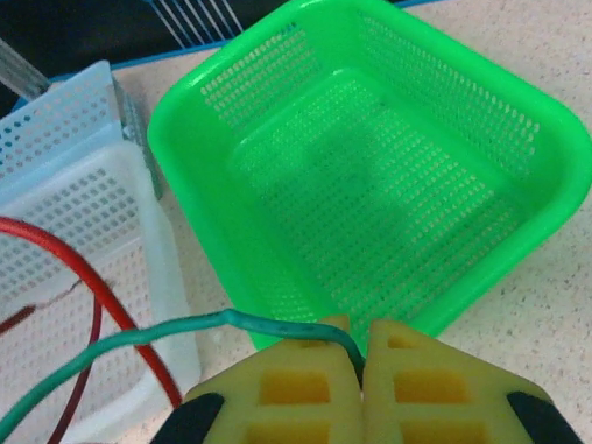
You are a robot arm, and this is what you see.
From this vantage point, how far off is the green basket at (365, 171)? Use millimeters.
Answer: Somewhere near 458 mm.
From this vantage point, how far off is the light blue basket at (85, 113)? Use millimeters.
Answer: Somewhere near 620 mm.
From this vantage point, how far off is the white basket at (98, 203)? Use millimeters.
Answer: Somewhere near 468 mm.
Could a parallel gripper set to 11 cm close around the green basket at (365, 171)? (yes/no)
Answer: No
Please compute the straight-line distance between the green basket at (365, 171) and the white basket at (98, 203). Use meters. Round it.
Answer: Estimated: 0.28 m.
